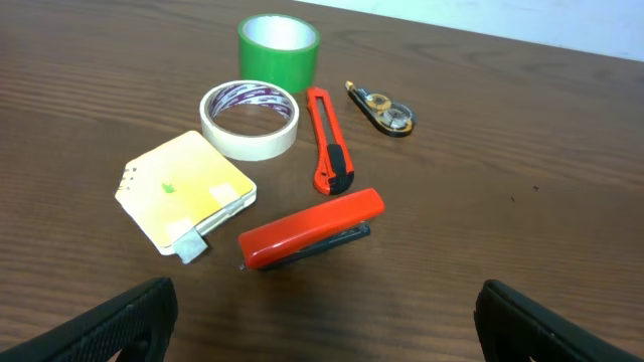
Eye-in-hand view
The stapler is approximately 3.2 cm in width.
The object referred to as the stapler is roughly 10.8 cm long.
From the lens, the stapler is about 23.3 cm away.
